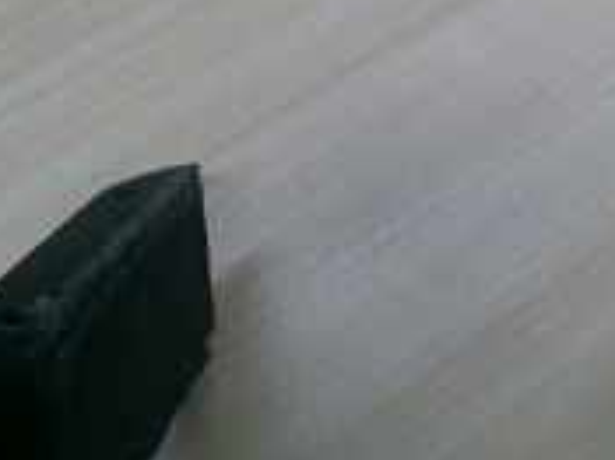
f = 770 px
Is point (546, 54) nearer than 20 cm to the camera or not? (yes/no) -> Yes
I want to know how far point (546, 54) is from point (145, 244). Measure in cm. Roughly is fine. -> 8
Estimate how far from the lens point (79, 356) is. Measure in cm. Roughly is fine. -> 7
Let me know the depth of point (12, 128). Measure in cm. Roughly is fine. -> 13
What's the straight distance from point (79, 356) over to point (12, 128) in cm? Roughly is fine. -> 7
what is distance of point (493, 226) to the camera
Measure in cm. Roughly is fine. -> 11
